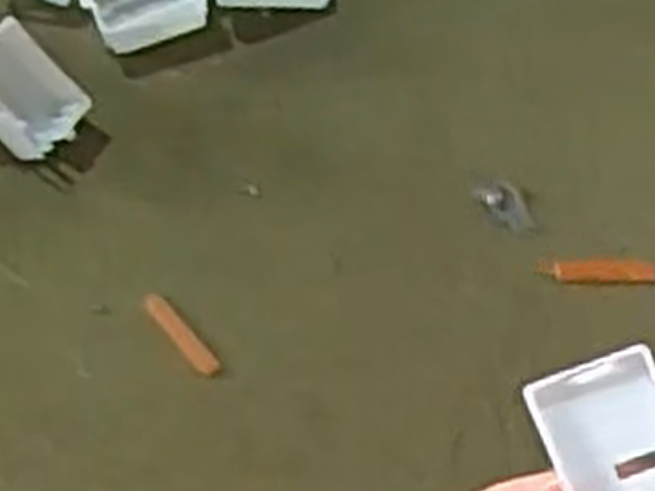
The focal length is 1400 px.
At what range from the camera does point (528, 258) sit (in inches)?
11.80

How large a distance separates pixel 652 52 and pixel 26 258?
0.484 feet

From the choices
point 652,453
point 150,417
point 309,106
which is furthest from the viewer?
point 309,106

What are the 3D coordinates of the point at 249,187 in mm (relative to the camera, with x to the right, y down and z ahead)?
(-17, -13, 304)

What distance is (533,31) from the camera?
0.326m

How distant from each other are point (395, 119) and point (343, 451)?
78 millimetres

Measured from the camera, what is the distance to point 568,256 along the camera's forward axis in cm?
30.0

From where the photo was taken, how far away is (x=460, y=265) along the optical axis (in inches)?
11.77

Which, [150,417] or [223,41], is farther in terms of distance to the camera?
[223,41]

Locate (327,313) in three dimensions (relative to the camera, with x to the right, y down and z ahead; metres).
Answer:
(0.000, 0.014, 0.292)

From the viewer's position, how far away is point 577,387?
0.207 meters

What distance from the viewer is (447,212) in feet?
0.999

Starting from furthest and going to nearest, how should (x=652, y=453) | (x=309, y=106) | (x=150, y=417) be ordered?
(x=309, y=106), (x=150, y=417), (x=652, y=453)

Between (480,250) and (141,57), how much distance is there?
3.46 inches

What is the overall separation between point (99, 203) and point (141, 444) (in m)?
0.055

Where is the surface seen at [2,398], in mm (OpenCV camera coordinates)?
(-66, 31, 281)

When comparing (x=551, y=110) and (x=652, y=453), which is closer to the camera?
(x=652, y=453)

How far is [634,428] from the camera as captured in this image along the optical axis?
205mm

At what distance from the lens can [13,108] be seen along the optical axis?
0.299 meters

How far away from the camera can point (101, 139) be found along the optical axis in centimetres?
30.7

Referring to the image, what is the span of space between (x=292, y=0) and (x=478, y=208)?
6.5 centimetres

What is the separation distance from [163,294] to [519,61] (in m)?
0.099
